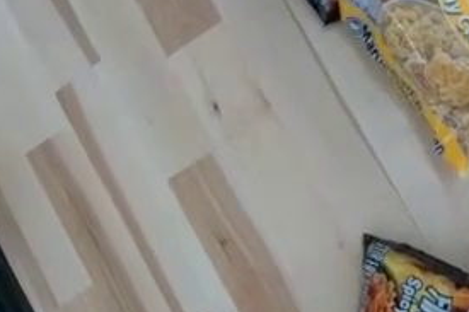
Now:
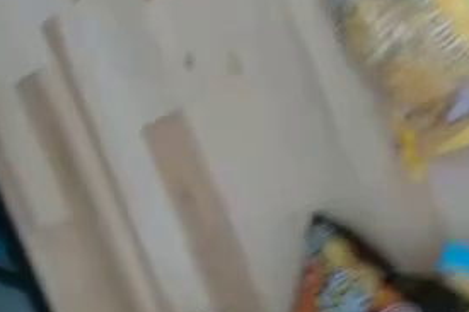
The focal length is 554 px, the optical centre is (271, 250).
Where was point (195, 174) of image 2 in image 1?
[230, 217]
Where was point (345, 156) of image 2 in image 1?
[385, 173]
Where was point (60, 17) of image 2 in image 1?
[75, 84]
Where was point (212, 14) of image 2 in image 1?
[234, 60]
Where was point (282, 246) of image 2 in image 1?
[332, 276]
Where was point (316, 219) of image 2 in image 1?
[367, 239]
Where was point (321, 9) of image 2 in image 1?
[342, 41]
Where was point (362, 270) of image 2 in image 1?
[432, 276]
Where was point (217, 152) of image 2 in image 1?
[252, 191]
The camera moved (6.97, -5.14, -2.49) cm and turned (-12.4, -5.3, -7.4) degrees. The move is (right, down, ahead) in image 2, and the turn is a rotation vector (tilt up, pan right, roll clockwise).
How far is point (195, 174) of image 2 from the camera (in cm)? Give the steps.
In image 1: (230, 217)
Lens distortion: small
Corrected for the turn = (230, 217) rotated by (12.4, 5.3, 7.4) degrees = (294, 92)
Disparity in x = 294 − 195 = 99 px
Pixels from centre = 294 − 271 = 23 px
Depth = (focal length × move right − pixels from centre × move ahead) ÷ disparity = (554 × 6.97 − 23 × (-2.49)) ÷ 99 = (3861.38 − (-57.27)) ÷ 99 = 3918.65 ÷ 99 = 39.6 cm
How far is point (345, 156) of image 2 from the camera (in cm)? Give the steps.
In image 1: (385, 173)
Lens distortion: small
Corrected for the turn = (385, 173) rotated by (12.4, 5.3, 7.4) degrees = (465, 62)
Disparity in x = 465 − 345 = 120 px
Pixels from centre = 465 − 271 = 194 px
Depth = (focal length × move right − pixels from centre × move ahead) ÷ disparity = (554 × 6.97 − 194 × (-2.49)) ÷ 120 = (3861.38 − (-483.06)) ÷ 120 = 4344.44 ÷ 120 = 36.2 cm
